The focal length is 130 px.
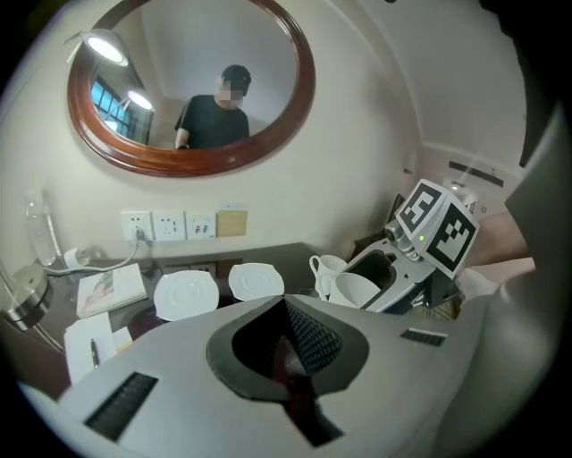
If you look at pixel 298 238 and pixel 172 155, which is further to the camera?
pixel 298 238

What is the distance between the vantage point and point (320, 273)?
343mm

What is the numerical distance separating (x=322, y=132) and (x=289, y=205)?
34.9cm

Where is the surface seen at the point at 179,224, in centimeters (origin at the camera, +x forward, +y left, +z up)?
(33.9, 30.1, 0.6)

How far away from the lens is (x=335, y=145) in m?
0.566

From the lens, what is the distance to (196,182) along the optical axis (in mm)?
332

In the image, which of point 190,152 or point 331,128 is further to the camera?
point 331,128

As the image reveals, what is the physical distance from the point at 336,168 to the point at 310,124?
0.857 feet

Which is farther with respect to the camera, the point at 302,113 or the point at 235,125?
the point at 302,113

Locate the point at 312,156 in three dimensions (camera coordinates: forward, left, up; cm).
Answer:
(52.0, -12.5, 29.2)

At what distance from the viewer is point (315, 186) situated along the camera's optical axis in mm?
588

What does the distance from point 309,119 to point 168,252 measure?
0.691 m

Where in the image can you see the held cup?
[358, 289]

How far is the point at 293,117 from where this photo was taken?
1.295 ft

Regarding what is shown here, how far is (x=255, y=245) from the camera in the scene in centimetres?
52.4

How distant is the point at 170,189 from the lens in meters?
0.298

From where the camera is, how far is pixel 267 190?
46.8 cm

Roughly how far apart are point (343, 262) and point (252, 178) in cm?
38.3
